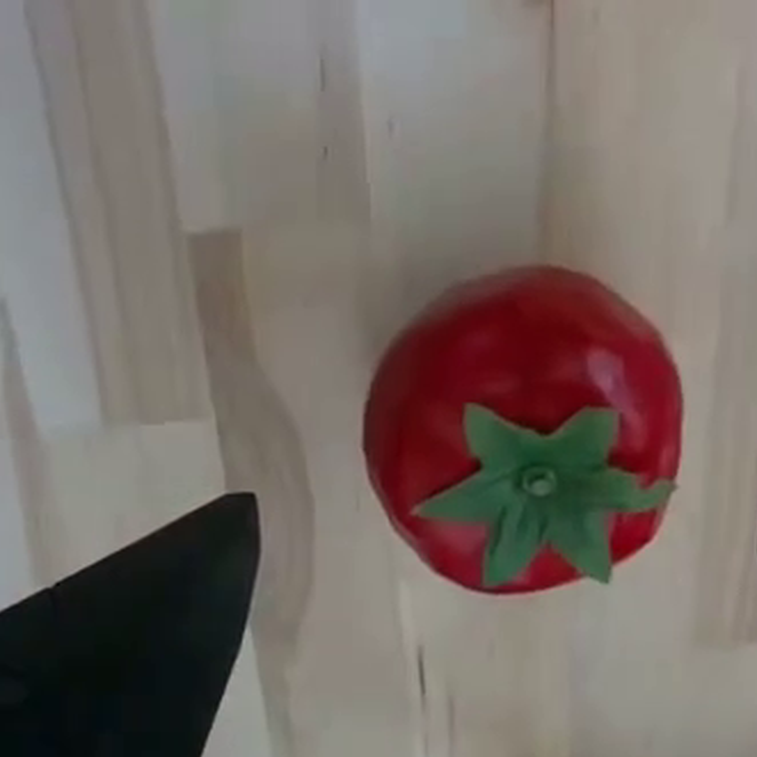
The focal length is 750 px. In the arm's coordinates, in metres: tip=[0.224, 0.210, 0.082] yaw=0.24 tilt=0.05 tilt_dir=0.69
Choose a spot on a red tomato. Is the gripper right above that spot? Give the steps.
Red tomato: pixel (527, 458)
Going straight down, the gripper lands at: (507, 454)
Error right in the picture ≈ 0.004 m
Error up in the picture ≈ -0.001 m
Picture right, in the arm's axes = (cos(yaw), sin(yaw)) = (cos(0.24), sin(0.24)) = (0.971, 0.238)
Picture up, in the arm's axes = (-sin(yaw), cos(yaw)) = (-0.238, 0.971)
Move = error right × picture right + error up × picture up = 0.004 × (0.971, 0.238) + (-0.001) × (-0.238, 0.971) = (0.004, 0.000) m
Target = tip + move = (0.224, 0.210) + (0.004, 0.000) = (0.228, 0.210) m
Length of the move = √(0.004² + 0.000²) = 0.004 m
Lined up (within 0.02 m)? 0.004 < 0.02, so yes
